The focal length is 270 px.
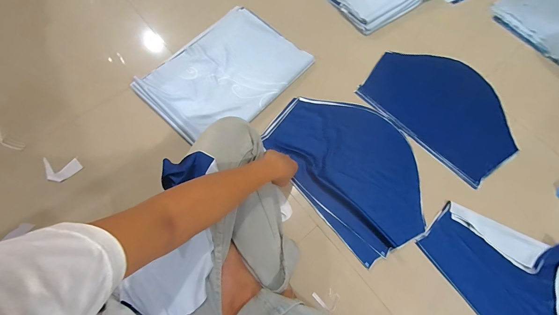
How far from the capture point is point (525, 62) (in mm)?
833

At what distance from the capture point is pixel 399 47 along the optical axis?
0.808 m

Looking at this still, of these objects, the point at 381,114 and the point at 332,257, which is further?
the point at 381,114

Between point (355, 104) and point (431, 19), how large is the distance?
41.6 centimetres

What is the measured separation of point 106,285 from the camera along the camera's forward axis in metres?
0.245

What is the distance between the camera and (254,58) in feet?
2.538

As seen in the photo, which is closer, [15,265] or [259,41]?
[15,265]

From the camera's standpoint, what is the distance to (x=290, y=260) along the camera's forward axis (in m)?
0.543

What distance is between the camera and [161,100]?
0.712m

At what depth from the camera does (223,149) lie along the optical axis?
52.0 centimetres

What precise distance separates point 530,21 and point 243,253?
1.112 meters

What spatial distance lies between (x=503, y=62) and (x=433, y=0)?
29.2cm

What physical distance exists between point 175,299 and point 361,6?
90.2 cm

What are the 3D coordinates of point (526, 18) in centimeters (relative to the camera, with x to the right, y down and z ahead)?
(78.7, -44.4, 86.5)

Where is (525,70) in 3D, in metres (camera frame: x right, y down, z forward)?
(0.756, -0.266, 0.832)

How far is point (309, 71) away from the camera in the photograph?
78.2 centimetres

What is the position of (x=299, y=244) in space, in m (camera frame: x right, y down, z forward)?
(0.046, 0.195, 0.609)

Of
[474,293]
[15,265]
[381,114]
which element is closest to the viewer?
[15,265]

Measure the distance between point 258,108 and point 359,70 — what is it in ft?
1.044

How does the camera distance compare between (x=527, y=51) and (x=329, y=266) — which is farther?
(x=527, y=51)

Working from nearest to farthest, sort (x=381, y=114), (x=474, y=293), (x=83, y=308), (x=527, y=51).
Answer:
(x=83, y=308)
(x=474, y=293)
(x=381, y=114)
(x=527, y=51)

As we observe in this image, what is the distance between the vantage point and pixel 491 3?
2.949 ft

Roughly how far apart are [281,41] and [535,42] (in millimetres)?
783
